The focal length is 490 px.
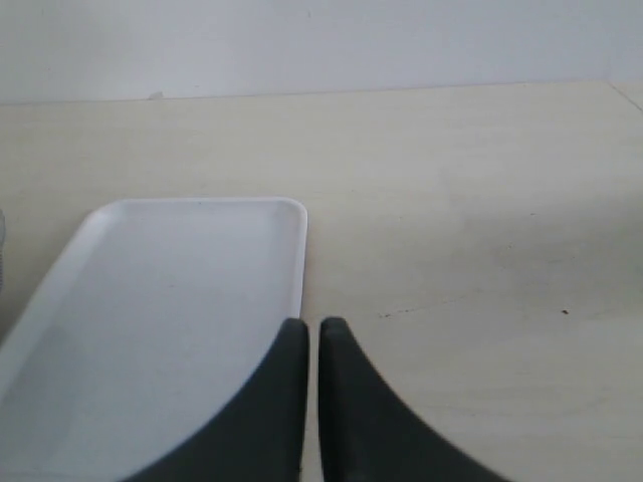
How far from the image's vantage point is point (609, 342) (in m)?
0.32

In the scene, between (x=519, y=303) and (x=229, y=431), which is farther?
(x=519, y=303)

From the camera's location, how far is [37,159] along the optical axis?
54.0 centimetres

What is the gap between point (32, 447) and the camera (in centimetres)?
27.6

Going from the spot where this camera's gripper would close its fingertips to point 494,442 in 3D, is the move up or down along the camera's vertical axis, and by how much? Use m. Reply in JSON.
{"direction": "down", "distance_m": 0.087}

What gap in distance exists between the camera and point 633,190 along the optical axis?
45.2 cm

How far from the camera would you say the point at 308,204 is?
17.97 inches

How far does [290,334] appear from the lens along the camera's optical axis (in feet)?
0.34

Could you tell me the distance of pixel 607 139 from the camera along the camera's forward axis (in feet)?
1.74

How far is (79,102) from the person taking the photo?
661mm

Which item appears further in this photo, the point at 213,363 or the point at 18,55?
the point at 18,55

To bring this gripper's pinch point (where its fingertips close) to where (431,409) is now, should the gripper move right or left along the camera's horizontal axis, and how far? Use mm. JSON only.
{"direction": "right", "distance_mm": 64}

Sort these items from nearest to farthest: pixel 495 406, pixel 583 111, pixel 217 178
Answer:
pixel 495 406, pixel 217 178, pixel 583 111

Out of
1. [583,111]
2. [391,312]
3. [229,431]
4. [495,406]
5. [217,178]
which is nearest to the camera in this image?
[229,431]

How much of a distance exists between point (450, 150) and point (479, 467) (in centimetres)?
49.0

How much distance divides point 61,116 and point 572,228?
593 mm

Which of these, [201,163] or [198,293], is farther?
[201,163]

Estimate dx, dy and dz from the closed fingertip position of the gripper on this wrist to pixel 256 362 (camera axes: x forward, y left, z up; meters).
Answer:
(0.196, 0.040, -0.058)

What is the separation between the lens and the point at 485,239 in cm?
40.5

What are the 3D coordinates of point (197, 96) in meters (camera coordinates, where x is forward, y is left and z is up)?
(0.660, 0.163, 0.165)

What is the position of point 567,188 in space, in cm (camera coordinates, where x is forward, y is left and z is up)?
(46.1, -22.8, 3.0)

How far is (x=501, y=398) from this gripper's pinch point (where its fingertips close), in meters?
0.21

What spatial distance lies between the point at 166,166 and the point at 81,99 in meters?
0.23

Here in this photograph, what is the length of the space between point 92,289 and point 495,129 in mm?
442

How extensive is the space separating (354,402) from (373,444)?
0.01 meters

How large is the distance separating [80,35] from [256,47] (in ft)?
0.69

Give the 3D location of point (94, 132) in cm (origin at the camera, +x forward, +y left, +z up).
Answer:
(59.3, 26.8, 10.5)
